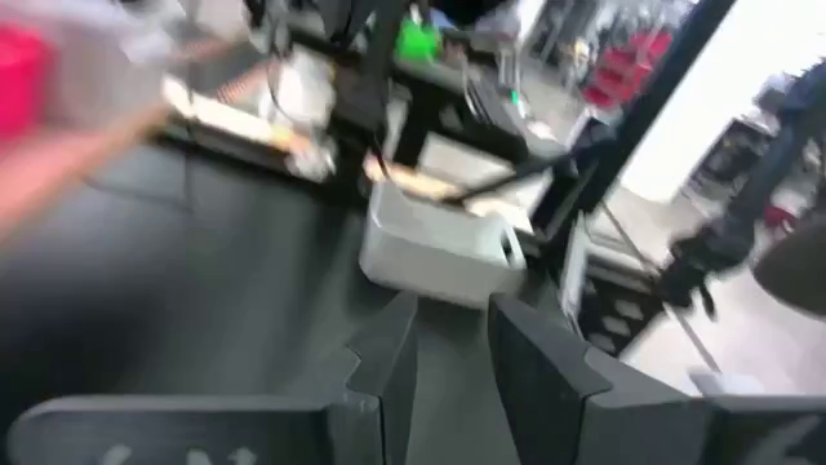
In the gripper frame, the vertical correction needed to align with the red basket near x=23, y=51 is 75 mm up.
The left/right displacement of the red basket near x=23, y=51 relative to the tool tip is 246 mm to the left.
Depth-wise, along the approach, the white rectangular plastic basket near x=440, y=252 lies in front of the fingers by 346 mm.
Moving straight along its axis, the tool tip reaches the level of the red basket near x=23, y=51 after 173 mm.
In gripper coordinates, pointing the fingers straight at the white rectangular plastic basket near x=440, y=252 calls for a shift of 16 mm to the right and 125 mm down.
